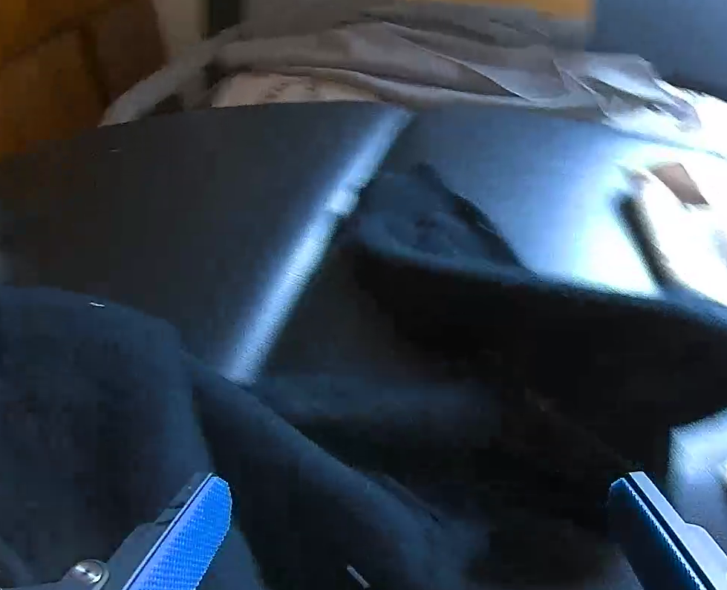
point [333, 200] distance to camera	31.5 centimetres
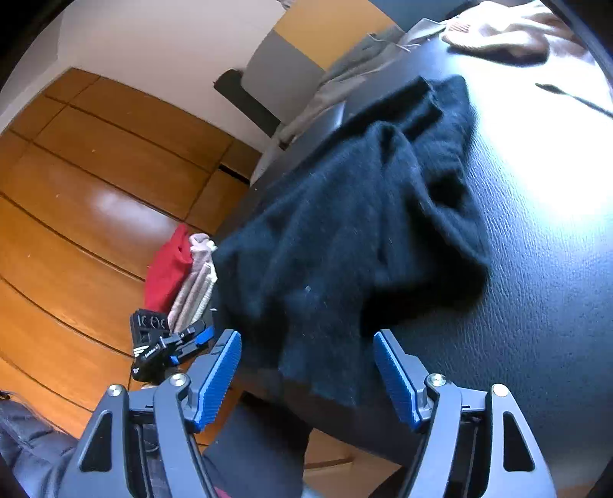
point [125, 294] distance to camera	89.2 centimetres
